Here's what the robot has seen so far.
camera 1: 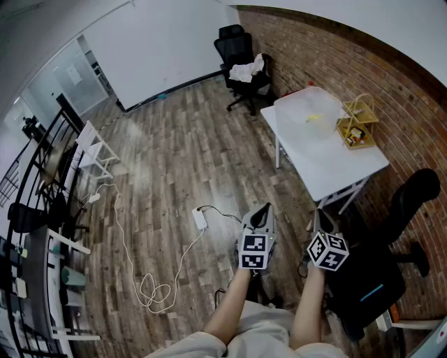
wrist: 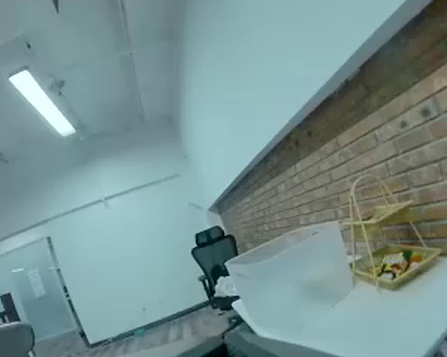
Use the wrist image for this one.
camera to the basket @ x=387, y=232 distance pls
Along the camera's viewing axis, the basket @ x=387, y=232 is 2.3 ft out.

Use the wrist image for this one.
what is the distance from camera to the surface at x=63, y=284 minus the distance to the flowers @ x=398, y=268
From the viewpoint, the surface at x=63, y=284 is farther than the flowers @ x=398, y=268 by approximately 7.5 ft.

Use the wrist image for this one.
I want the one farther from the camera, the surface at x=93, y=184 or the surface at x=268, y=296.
Of the surface at x=93, y=184 and the surface at x=268, y=296, the one farther from the camera is the surface at x=93, y=184.

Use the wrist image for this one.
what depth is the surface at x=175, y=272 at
Along the camera's viewing axis, the surface at x=175, y=272 is 9.9 ft out.

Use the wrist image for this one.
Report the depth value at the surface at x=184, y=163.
The surface at x=184, y=163 is at a depth of 11.5 ft.

